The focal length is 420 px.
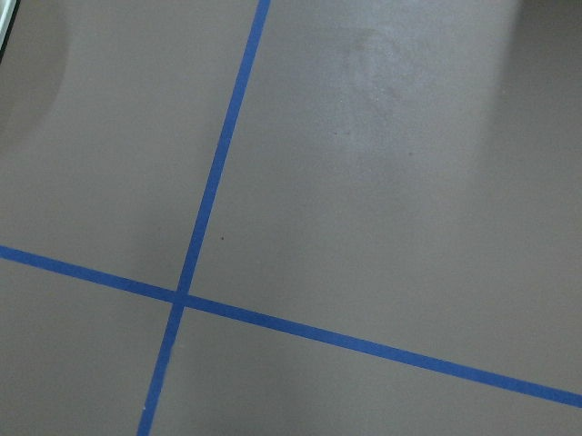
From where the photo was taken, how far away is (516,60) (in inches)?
14.28

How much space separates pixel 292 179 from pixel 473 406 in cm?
23.6

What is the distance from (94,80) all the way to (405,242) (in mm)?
302

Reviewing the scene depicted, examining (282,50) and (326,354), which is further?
(282,50)

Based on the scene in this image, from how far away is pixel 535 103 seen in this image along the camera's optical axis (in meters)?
0.359

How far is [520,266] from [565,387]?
0.337 ft

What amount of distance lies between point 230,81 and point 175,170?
0.297 ft

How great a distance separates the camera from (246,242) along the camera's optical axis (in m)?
0.352

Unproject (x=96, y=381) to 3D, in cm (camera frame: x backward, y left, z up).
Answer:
(-34.3, 16.0, -13.5)

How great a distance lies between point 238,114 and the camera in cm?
36.2

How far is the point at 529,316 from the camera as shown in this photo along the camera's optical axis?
1.129 ft

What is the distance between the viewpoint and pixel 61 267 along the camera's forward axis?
35.2 cm

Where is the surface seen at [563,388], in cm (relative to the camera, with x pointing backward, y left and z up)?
(-33.9, -22.0, -13.9)

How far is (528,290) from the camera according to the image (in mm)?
346

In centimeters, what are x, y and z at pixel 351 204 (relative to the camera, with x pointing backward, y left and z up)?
(-35.4, -5.0, 1.0)

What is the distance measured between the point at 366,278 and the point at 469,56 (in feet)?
0.693

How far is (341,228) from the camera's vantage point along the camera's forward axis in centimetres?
35.2

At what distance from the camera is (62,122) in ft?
1.190

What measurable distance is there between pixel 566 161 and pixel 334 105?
0.202 metres
